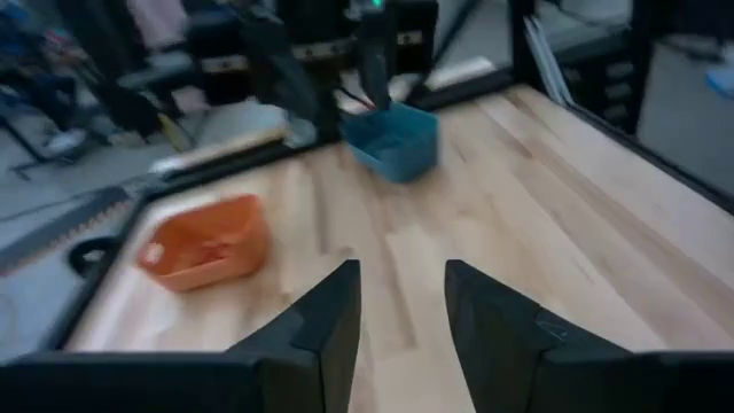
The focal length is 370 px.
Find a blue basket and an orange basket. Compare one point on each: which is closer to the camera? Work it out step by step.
Blue basket: at (391, 137), depth ~ 62.2 cm
Orange basket: at (204, 248), depth ~ 51.6 cm
Depths: 51.6 < 62.2
Answer: orange basket
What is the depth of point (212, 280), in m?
0.45
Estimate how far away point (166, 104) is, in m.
1.02
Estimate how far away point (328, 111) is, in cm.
66.0
